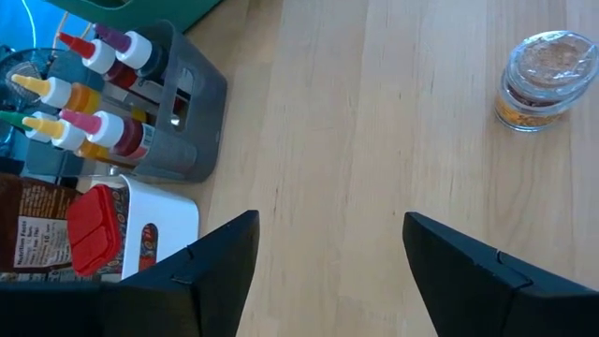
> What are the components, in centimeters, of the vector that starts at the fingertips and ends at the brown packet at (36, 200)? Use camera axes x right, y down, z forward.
-23.4, 0.6, 14.3
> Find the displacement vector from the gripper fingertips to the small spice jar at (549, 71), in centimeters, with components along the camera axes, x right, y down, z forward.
11.8, -7.1, 4.6
